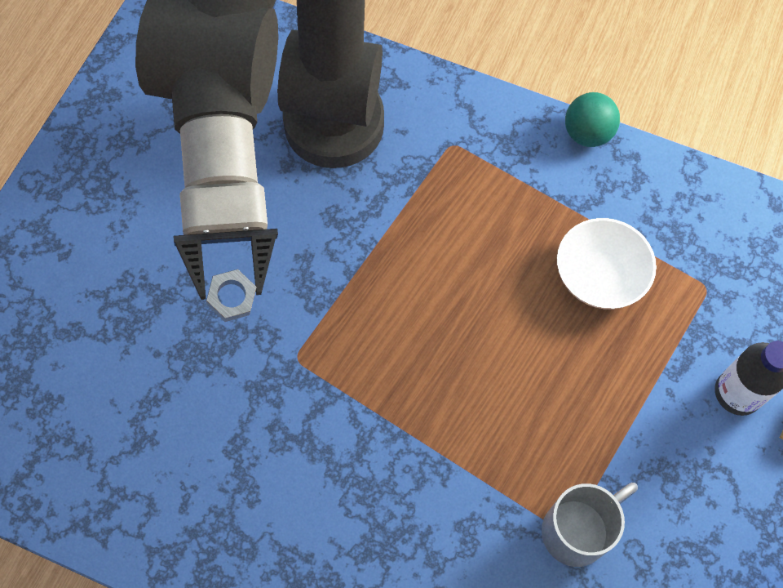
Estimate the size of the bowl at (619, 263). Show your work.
Real size ≈ 11.1 cm
Opposite edges: (558, 263), (655, 263)
Size in the image = 655 − 558 = 97 px
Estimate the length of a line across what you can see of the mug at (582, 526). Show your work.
Real size ≈ 8.8 cm
Opposite edges: (570, 565), (596, 485)
Size in the image = √((596 − 570)² + (565 − 485)²) = 84 px
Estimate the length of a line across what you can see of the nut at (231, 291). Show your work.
Real size ≈ 4.6 cm
Opposite edges: (224, 321), (237, 269)
Size in the image = √((237 − 224)² + (321 − 269)²) = 54 px
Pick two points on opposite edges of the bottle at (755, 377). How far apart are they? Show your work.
Real size ≈ 5.3 cm
Opposite edges: (738, 357), (771, 397)
Size in the image = √((771 − 738)² + (397 − 357)²) = 52 px
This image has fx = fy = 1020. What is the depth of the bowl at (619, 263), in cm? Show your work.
Distance from the camera = focal length × real size / size in the image = 1020 × 11.1 / 97 = 116.7 cm
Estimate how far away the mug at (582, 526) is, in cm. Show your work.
Distance from the camera = focal length × real size / size in the image = 1020 × 8.8 / 84 = 106.9 cm
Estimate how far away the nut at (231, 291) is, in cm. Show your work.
Distance from the camera = focal length × real size / size in the image = 1020 × 4.6 / 54 = 86.9 cm
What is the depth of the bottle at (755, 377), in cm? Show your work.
Distance from the camera = focal length × real size / size in the image = 1020 × 5.3 / 52 = 104.0 cm
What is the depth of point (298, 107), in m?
1.171
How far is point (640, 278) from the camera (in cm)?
119.0
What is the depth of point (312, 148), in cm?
123.2
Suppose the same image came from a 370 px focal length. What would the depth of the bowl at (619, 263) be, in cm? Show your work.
Distance from the camera = focal length × real size / size in the image = 370 × 11.1 / 97 = 42.3 cm
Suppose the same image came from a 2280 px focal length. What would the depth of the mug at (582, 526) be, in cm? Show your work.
Distance from the camera = focal length × real size / size in the image = 2280 × 8.8 / 84 = 238.9 cm
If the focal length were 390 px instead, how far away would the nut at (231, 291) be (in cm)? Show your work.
Distance from the camera = focal length × real size / size in the image = 390 × 4.6 / 54 = 33.2 cm
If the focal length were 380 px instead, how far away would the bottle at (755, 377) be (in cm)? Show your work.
Distance from the camera = focal length × real size / size in the image = 380 × 5.3 / 52 = 38.7 cm
